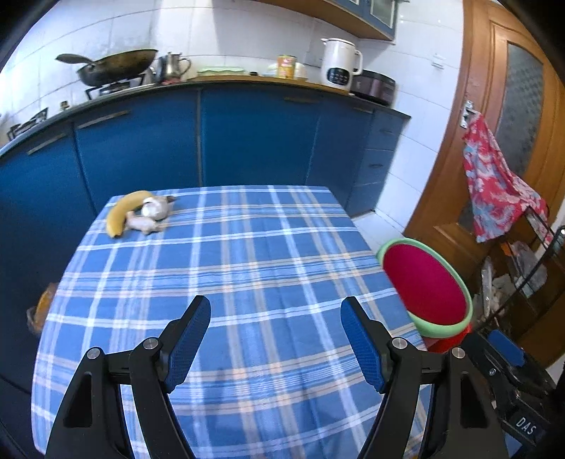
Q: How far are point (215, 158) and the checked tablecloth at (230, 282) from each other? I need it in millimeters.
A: 511
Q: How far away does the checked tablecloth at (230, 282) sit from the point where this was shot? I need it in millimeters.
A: 285
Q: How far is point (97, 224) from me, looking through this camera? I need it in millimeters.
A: 339
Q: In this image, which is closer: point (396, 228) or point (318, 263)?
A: point (318, 263)
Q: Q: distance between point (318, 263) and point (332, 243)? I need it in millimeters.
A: 59
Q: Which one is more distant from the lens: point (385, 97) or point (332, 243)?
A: point (385, 97)
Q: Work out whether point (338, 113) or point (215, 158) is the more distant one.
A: point (338, 113)
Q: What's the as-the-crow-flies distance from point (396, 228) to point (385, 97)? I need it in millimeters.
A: 915
